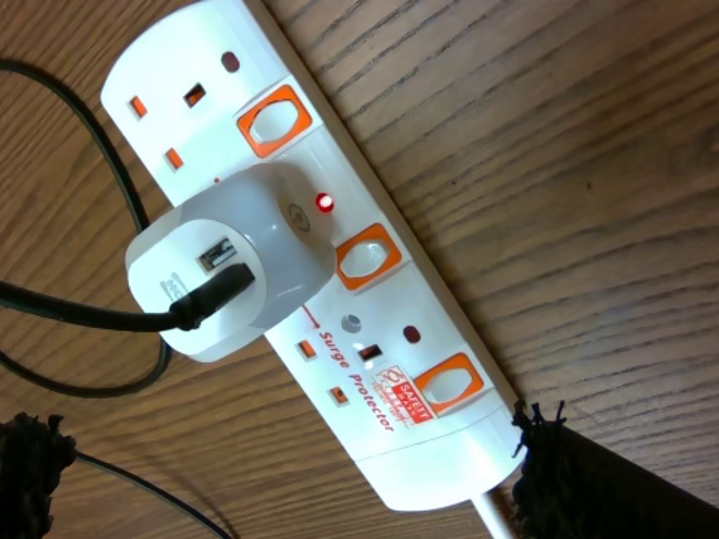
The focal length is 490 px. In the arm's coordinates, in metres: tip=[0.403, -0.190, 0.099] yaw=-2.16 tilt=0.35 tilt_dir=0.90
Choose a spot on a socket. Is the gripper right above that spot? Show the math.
Socket: at (450, 337)
Going straight down, the gripper lands at: (378, 282)
Gap right in the picture ≈ 0.026 m
Gap up in the picture ≈ -0.017 m
Picture right, in the arm's axes = (cos(yaw), sin(yaw)) = (cos(-2.16), sin(-2.16)) = (-0.556, -0.831)
Picture up, in the arm's axes = (-sin(yaw), cos(yaw)) = (0.831, -0.556)
Move = gap right * picture right + gap up * picture up = 0.026 * (-0.556, -0.831) + (-0.017) * (0.831, -0.556) = (-0.029, -0.012) m
Goal = tip + move = (0.403, -0.190) + (-0.029, -0.012) = (0.374, -0.202) m
Distance to move = sqrt((-0.029)^2 + (-0.012)^2) = 0.031 m
Lined up (within 0.02 m)? 0.031 >= 0.02, so no
